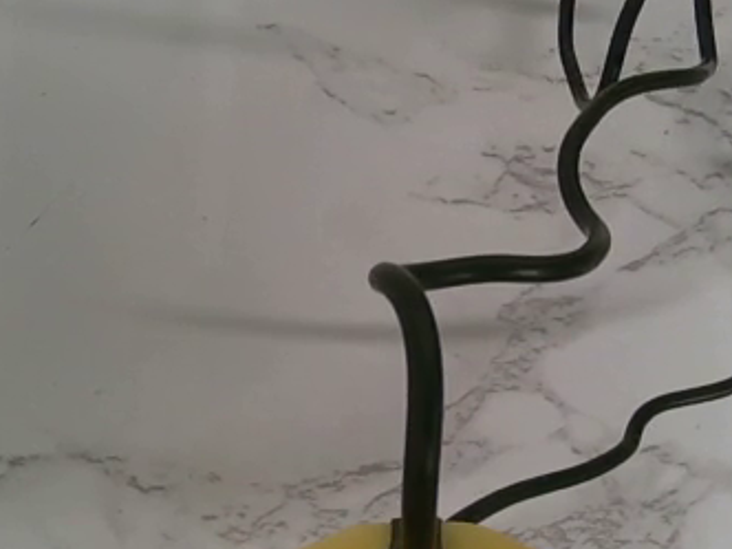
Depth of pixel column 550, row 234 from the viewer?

169 millimeters

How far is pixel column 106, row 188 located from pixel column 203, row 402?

42 millimeters

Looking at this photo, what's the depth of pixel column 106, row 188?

155 millimeters

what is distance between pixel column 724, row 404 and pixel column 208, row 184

112 millimeters

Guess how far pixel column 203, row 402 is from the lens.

156 millimeters

